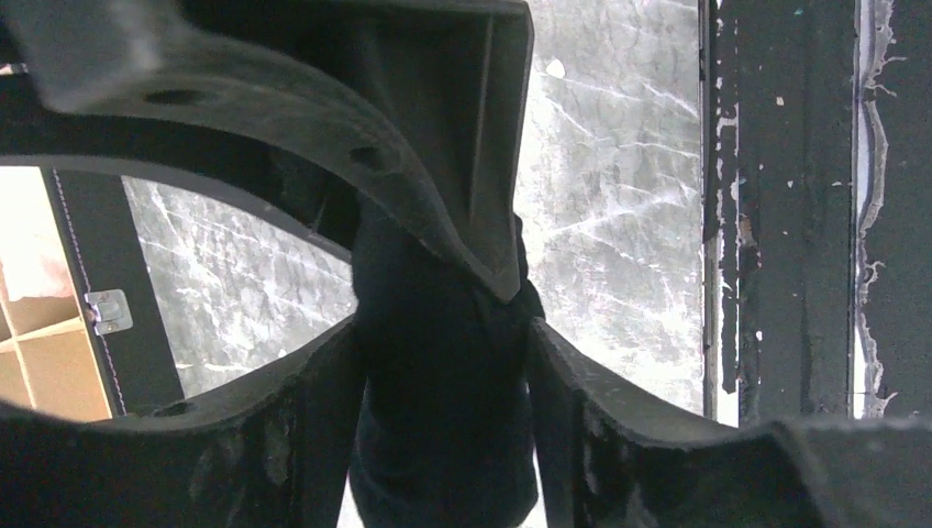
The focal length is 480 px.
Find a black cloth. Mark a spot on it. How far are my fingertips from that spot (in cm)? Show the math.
Where the fingertips would meet: at (445, 322), depth ≈ 14.9 cm
Black cloth: at (441, 468), depth ≈ 12.7 cm
Forward = object depth - fingertip depth = 12.7 - 14.9 = -2.2 cm
Right of the fingertips ≈ 0.0 cm
Down from the fingertips ≈ 3.6 cm
Straight-line distance = sqrt(forward^2 + right^2 + down^2) = sqrt((-2.2)^2 + 0.0^2 + 3.6^2) = 4.2 cm
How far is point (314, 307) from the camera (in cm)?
30.4
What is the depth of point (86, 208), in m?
0.302
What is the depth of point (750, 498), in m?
0.038
